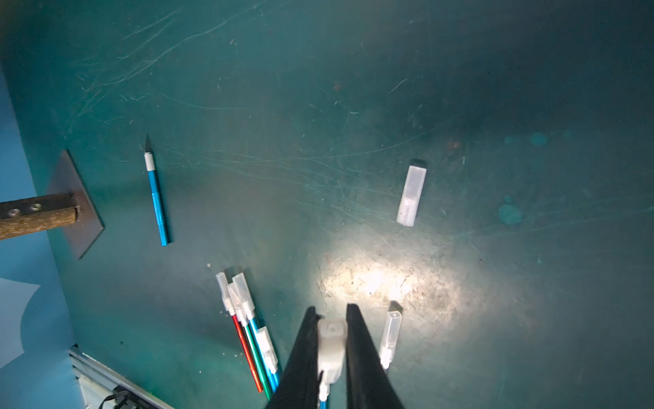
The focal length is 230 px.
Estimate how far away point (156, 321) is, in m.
0.36
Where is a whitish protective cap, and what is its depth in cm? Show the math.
Location: (264, 341)
Opposite edges: (259, 328), (274, 372)
Apparent span = sqrt((274 - 259)**2 + (372 - 328)**2) = 46 px
Physical span ~ 5.1 cm
Distance = focal length * physical span / apparent span = 230 * 5.1 / 46 = 25.5 cm
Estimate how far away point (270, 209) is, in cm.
22.7
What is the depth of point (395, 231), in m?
0.18
